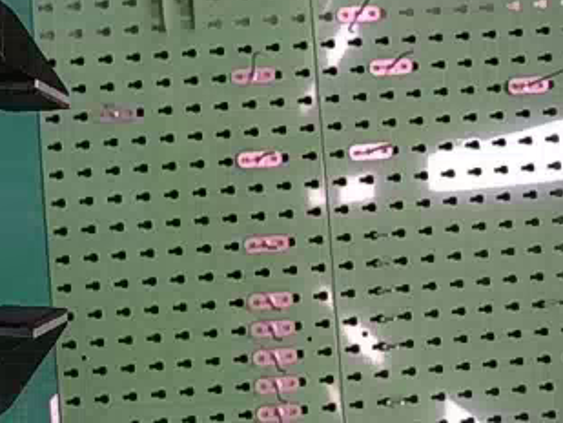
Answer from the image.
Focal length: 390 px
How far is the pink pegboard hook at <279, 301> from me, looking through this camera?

approximately 77.5 cm

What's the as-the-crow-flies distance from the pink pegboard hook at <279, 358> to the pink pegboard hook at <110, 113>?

approximately 59.3 cm

